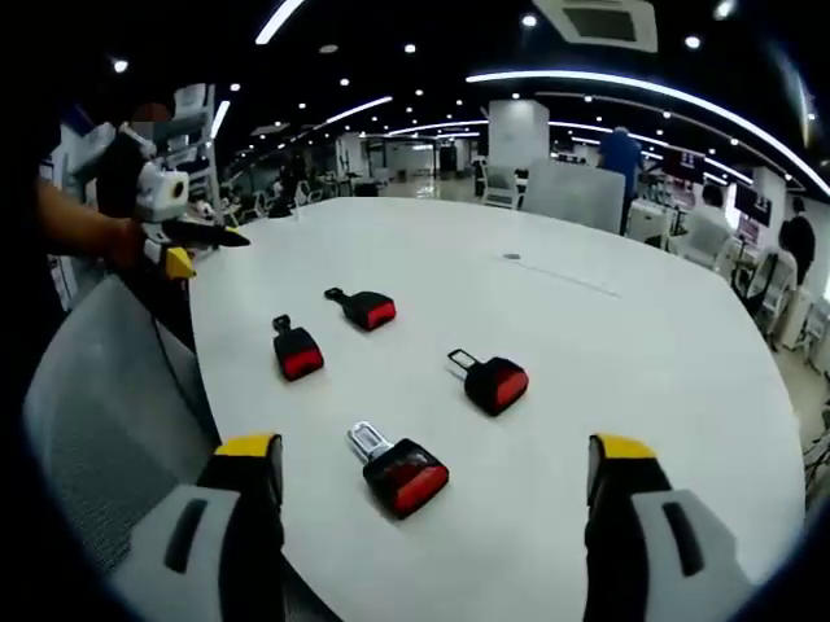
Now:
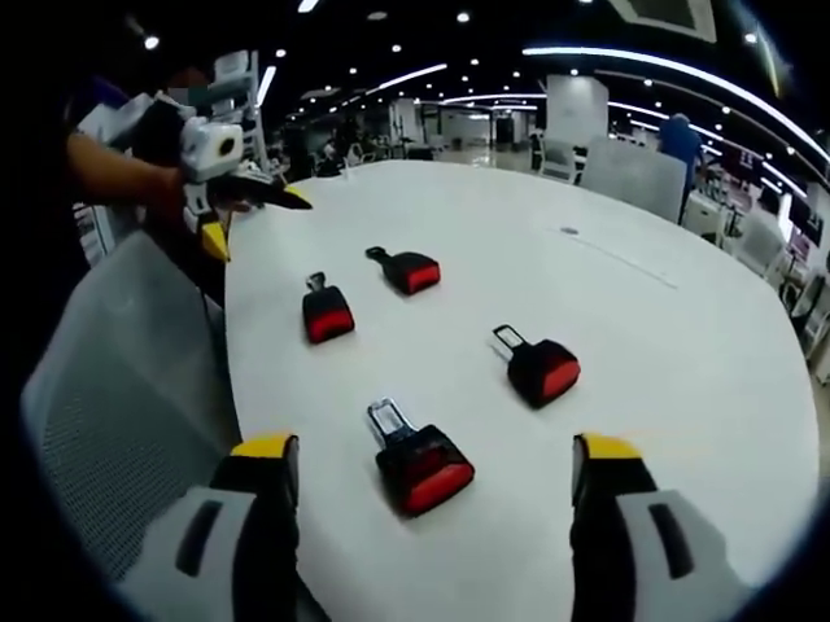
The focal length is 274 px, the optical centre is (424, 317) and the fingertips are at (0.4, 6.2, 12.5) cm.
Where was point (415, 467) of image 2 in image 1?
[397, 475]
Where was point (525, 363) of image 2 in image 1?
[479, 379]
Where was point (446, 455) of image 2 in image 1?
[423, 461]
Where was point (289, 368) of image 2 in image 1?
[270, 404]
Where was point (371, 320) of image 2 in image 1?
[337, 357]
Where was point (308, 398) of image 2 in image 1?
[291, 429]
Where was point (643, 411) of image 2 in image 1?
[594, 408]
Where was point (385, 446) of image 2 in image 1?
[368, 462]
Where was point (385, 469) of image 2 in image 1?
[371, 481]
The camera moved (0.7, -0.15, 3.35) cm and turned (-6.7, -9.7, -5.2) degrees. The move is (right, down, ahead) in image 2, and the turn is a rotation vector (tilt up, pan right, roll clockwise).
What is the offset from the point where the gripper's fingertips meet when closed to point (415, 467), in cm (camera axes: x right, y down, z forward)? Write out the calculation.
In image 1: (397, 475)
Lens distortion: too large to triangulate
Estimated depth ~ 13.8 cm
Right of the camera ~ -0.5 cm
Down from the camera ~ 8.5 cm
From the fingertips = (right, down, depth) - fingertips = (-0.5, 8.5, 13.8) - (0.4, 6.2, 12.5) = (-0.9, 2.3, 1.3) cm
Is that point where the fingertips would close? no
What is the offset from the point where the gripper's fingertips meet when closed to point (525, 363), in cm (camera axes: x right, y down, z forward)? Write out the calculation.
In image 1: (479, 379)
Lens distortion: small
With the camera's turn undone = (479, 379) rotated by (6.7, 9.7, 5.2) degrees = (523, 355)
Shift in y = 355 - 363 = -8 px, too small to triangulate
Estimated depth ~ 19.9 cm
Right of the camera ~ 7.8 cm
Down from the camera ~ 3.6 cm
From the fingertips = (right, down, depth) - fingertips = (7.8, 3.6, 19.9) - (0.4, 6.2, 12.5) = (7.4, -2.6, 7.4) cm
Is that point where the fingertips would close? no
